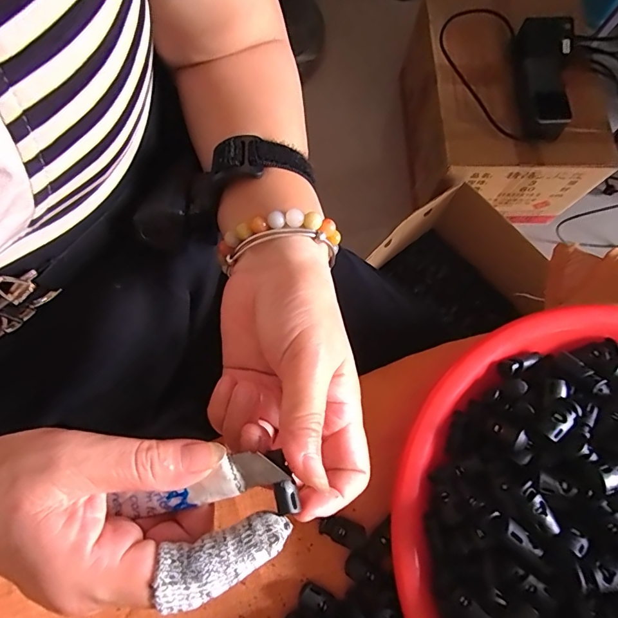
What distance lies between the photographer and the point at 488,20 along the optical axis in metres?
0.71

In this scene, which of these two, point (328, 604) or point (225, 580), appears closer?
point (225, 580)

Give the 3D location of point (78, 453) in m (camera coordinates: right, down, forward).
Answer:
(-0.089, 0.056, 0.159)

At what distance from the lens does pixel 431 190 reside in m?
0.71

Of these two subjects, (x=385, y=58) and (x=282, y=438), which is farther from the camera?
(x=385, y=58)

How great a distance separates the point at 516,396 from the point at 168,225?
0.23 m

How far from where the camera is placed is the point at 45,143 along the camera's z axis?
162mm

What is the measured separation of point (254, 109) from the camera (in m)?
0.26

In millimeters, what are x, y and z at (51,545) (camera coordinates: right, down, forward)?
(-93, 85, 149)

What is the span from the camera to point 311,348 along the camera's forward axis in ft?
0.60

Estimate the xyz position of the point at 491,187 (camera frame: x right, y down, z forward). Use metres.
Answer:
(0.309, -0.205, 0.700)

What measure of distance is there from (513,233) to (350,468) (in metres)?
0.59

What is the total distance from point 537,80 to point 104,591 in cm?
79.7

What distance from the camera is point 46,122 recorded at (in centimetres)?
15.7

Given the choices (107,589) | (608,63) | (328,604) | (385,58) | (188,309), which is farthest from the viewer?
(385,58)

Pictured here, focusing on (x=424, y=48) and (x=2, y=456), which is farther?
(x=424, y=48)

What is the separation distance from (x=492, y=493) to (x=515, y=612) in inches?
2.12

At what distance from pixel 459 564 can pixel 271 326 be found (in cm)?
16.5

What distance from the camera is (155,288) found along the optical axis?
299mm

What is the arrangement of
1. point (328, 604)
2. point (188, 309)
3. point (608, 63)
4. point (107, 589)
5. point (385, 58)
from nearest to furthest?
point (107, 589) < point (328, 604) < point (188, 309) < point (608, 63) < point (385, 58)

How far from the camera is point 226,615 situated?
0.24 metres

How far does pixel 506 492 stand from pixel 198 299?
242mm

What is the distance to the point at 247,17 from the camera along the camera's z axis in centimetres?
25.2
